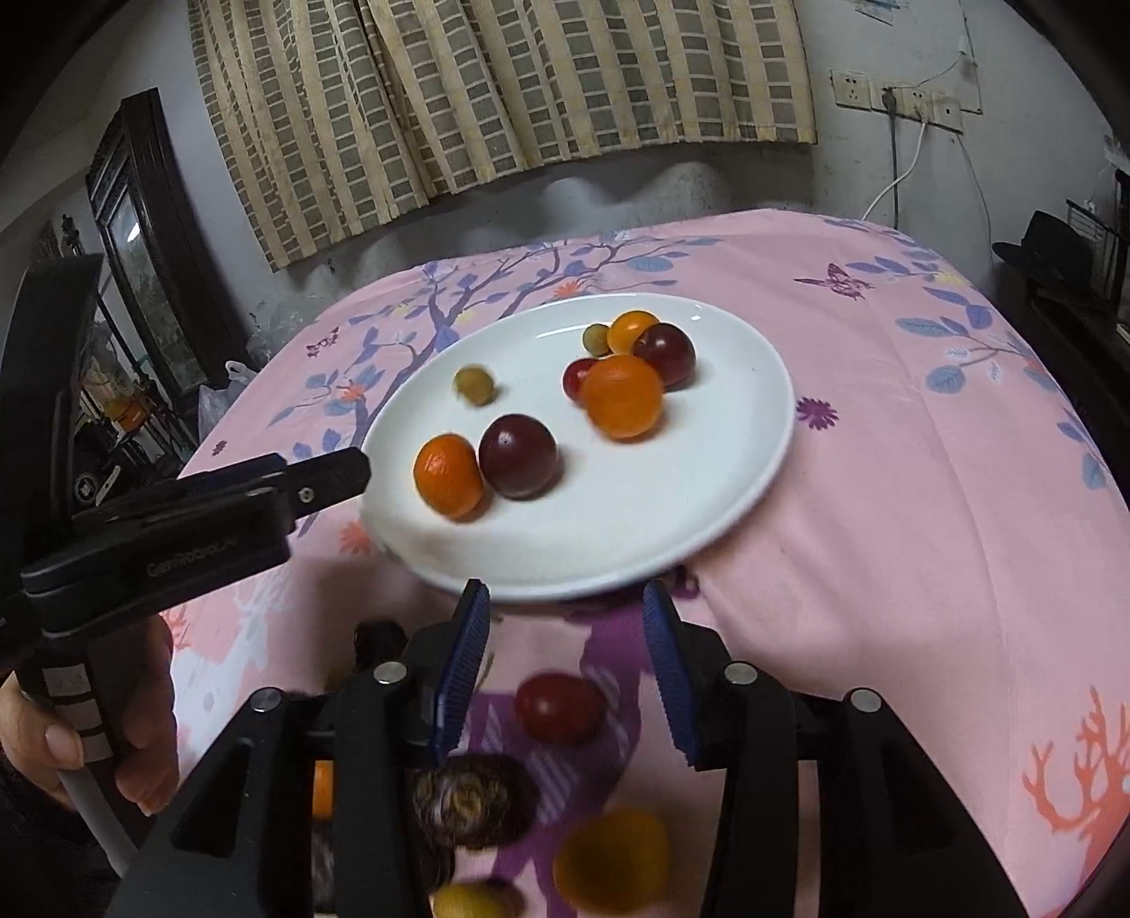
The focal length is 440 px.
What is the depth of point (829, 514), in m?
0.178
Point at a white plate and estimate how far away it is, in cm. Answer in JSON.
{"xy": [629, 511], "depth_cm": 20.9}
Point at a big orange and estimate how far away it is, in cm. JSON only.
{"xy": [449, 479], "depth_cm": 20.9}
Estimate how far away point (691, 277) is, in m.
0.366
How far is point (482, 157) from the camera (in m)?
0.667
